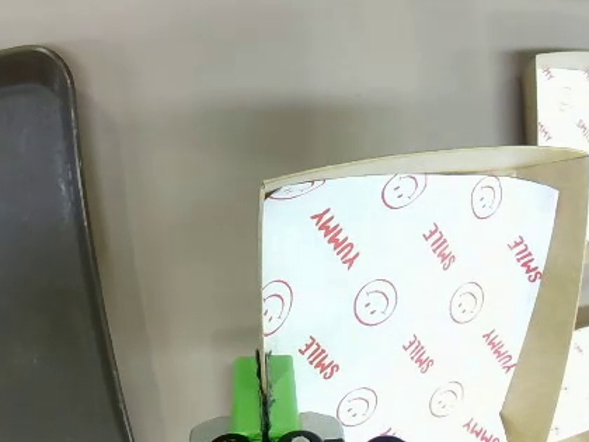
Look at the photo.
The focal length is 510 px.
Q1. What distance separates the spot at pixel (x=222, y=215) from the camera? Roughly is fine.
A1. 31 cm

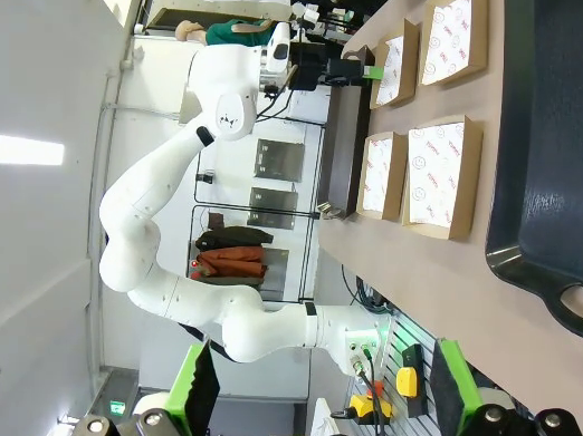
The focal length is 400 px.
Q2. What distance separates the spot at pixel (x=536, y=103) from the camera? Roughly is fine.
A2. 33 cm

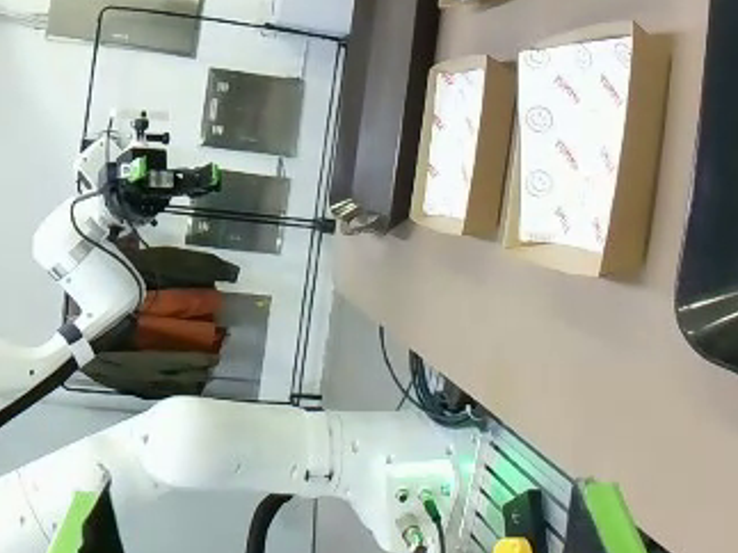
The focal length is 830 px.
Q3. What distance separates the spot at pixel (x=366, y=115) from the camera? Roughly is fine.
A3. 103 cm

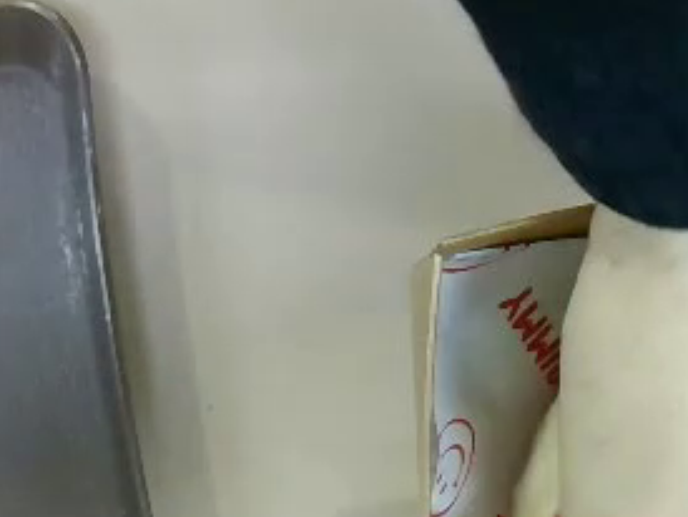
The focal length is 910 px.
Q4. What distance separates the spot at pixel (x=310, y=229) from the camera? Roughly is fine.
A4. 31 cm

